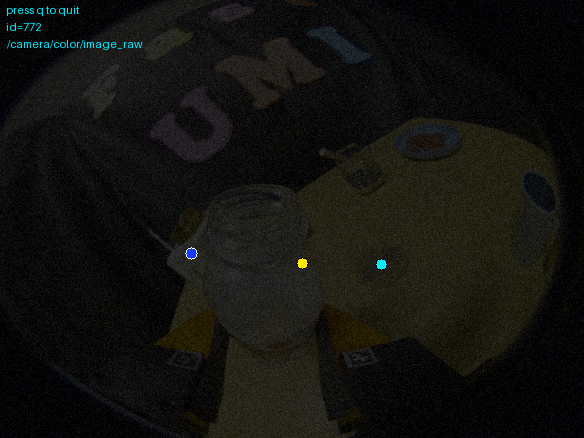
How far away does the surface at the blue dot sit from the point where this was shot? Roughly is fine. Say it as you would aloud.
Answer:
Thirty-four centimetres
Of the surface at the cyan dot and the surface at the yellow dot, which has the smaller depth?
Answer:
The surface at the yellow dot
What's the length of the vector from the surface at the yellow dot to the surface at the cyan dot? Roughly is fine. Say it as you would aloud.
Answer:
Nineteen centimetres
